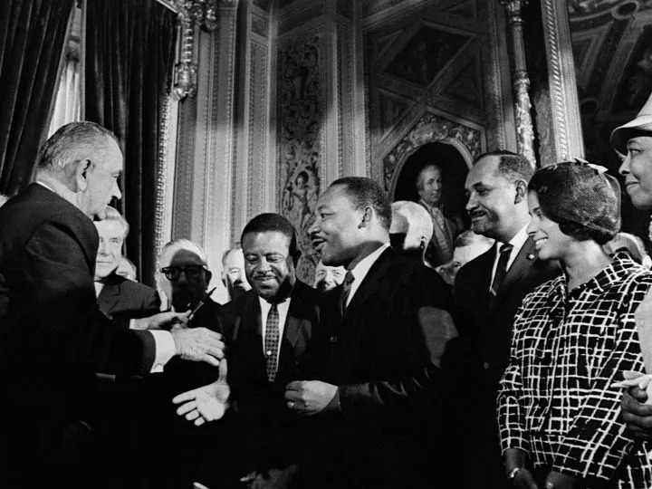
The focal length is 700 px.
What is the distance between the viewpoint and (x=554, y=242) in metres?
2.15

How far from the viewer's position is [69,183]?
2305 mm

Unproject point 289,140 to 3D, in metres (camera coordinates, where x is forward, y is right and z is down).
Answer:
(7.50, -0.39, -1.11)

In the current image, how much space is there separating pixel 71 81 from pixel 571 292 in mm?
5886

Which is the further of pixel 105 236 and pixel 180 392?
pixel 105 236

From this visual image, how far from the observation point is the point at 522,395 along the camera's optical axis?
2101 mm

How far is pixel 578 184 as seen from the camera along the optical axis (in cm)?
217

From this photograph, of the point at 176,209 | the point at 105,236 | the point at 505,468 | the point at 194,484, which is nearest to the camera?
the point at 505,468

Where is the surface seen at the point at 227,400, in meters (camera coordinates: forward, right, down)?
(2.57, -0.36, 0.57)

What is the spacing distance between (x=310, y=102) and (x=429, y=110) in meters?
1.35

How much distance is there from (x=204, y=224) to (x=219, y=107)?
1.28 m

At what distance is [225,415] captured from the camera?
8.49ft

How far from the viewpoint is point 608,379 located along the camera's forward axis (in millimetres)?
1863

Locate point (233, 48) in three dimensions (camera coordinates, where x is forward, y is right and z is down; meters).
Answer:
(7.42, -0.98, -2.08)

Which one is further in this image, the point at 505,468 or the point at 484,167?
the point at 484,167

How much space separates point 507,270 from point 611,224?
0.52 m

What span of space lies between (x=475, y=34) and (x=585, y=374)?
511 centimetres

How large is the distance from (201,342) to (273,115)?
18.5ft

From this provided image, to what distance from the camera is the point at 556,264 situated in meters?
2.52

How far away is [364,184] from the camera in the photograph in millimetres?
2775

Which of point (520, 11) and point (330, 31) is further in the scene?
point (330, 31)

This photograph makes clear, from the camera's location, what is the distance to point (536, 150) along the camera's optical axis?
578 centimetres

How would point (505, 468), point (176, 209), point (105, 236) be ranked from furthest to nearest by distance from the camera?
point (176, 209) → point (105, 236) → point (505, 468)
